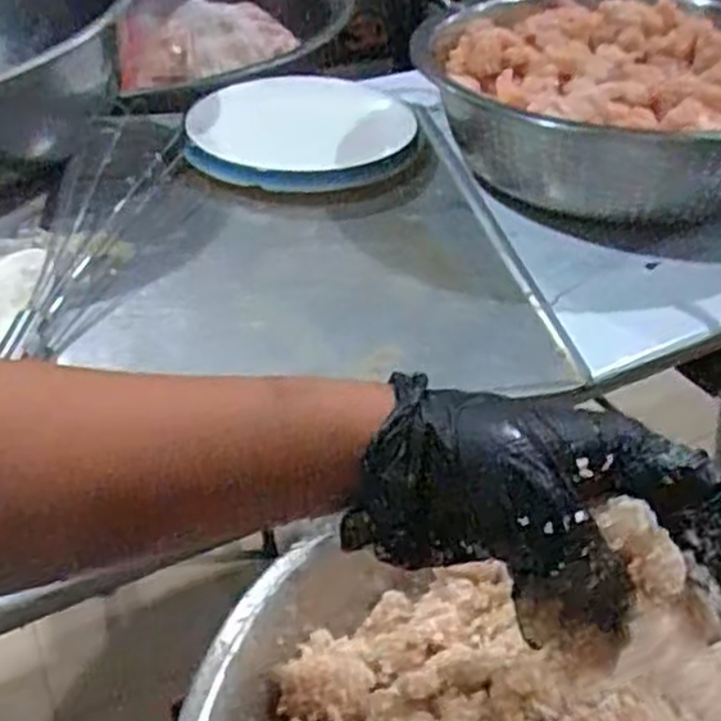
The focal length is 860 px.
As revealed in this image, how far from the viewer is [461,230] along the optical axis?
2.137 feet

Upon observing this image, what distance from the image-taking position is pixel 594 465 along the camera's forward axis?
291 millimetres

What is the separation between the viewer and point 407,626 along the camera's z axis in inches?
17.59

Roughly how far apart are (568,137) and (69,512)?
426 mm

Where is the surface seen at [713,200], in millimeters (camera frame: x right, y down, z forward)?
(255, -115, 608)

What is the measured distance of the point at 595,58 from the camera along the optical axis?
749 millimetres

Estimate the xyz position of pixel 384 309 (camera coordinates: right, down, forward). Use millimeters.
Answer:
(17, -36, 605)

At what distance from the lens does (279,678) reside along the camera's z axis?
423mm

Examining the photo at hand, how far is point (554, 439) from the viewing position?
11.42 inches

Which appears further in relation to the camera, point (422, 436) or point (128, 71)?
point (128, 71)

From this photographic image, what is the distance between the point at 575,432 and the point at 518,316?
274 mm

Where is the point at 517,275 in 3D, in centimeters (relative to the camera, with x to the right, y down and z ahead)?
(11.2, -6.1, 60.8)

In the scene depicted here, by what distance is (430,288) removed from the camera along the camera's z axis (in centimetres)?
59.8

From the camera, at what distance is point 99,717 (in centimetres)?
135.2

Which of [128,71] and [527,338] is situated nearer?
[527,338]

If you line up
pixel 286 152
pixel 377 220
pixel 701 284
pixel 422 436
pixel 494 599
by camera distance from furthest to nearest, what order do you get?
pixel 286 152
pixel 377 220
pixel 701 284
pixel 494 599
pixel 422 436

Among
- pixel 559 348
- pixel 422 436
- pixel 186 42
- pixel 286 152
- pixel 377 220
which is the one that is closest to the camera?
pixel 422 436

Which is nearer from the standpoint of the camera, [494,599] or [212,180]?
[494,599]

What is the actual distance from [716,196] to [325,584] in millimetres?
389

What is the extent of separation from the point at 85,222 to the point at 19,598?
0.330 m

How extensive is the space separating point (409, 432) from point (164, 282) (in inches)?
14.60

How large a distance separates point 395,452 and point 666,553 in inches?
3.89

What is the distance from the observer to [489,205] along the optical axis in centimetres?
68.7
